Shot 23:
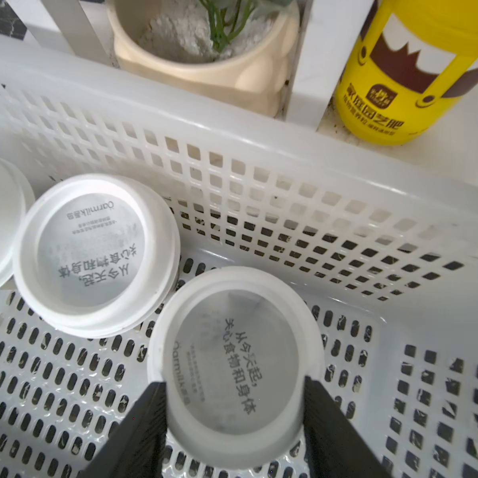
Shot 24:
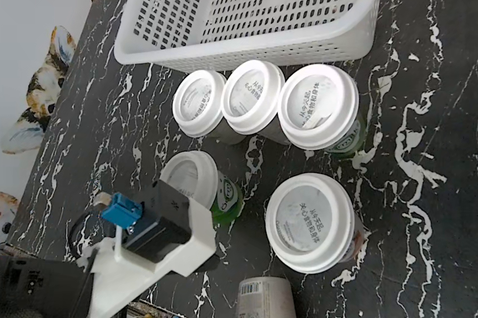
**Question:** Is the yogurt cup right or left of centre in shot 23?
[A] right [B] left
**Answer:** [B] left

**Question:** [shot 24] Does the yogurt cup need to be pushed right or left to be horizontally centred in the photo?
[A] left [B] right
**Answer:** [A] left

